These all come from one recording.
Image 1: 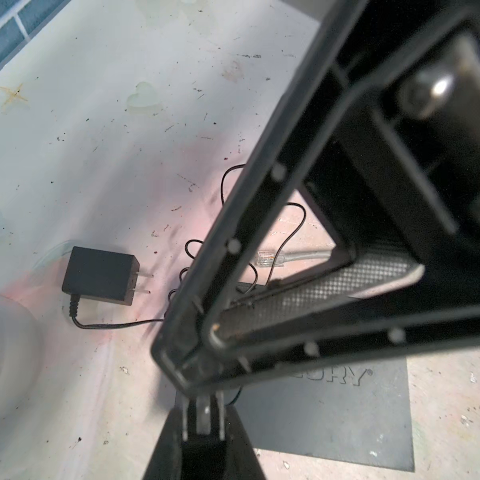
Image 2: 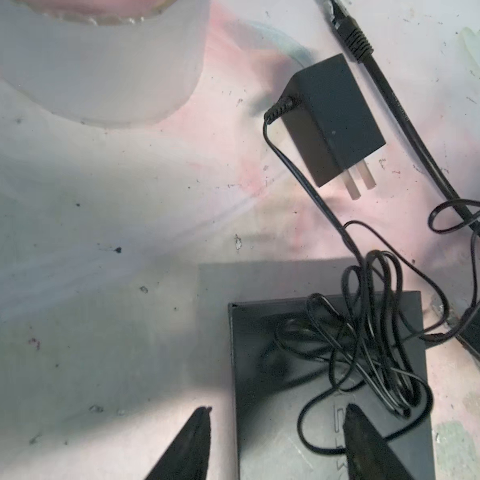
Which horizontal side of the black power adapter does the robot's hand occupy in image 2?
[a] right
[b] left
b
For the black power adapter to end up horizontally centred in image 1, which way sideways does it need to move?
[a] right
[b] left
a
